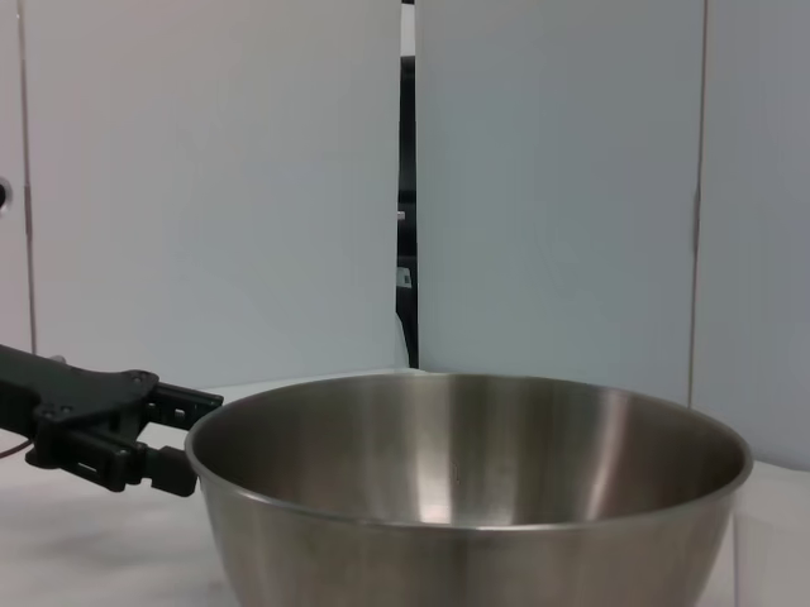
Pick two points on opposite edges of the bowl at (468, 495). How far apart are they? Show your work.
Real span: about 17.8 cm
Edges: (201, 489), (738, 489)
Span in the image = 738 - 201 = 537 px
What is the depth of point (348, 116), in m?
0.896
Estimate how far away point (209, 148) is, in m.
0.812
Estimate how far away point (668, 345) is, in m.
0.664
